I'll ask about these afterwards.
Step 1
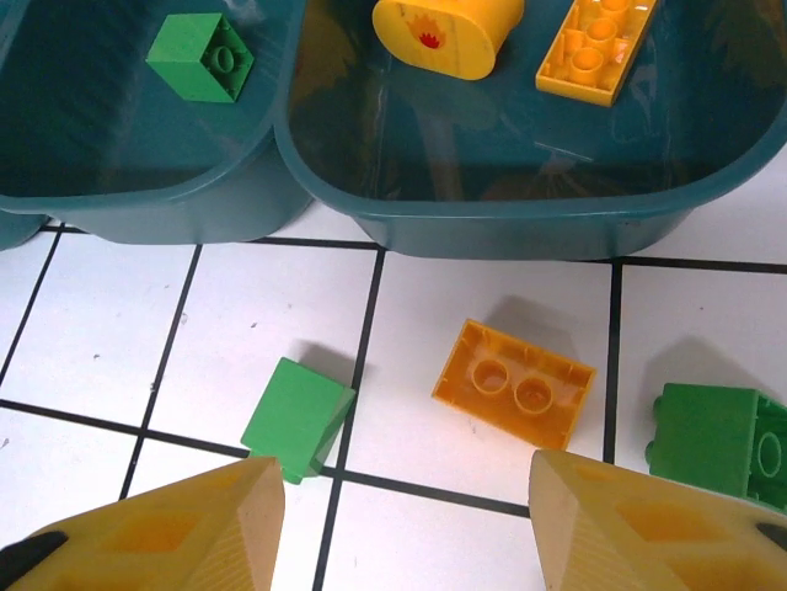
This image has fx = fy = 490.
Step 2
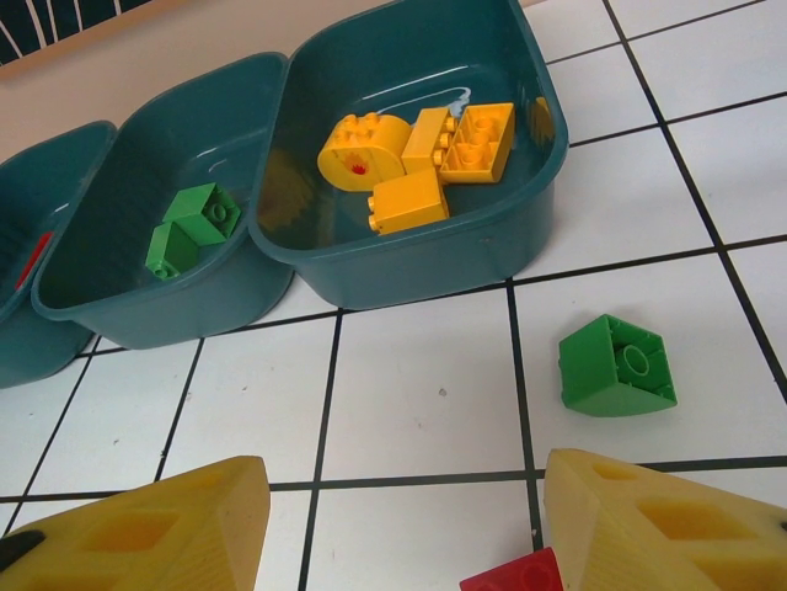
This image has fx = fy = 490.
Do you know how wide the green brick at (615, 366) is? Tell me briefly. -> 4.3 cm wide.
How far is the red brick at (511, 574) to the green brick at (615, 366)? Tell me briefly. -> That's roughly 8.4 cm.
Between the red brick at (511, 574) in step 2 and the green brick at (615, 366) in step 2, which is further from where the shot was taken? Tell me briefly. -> The green brick is deeper.
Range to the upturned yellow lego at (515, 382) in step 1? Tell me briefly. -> The depth is 16.9 cm.
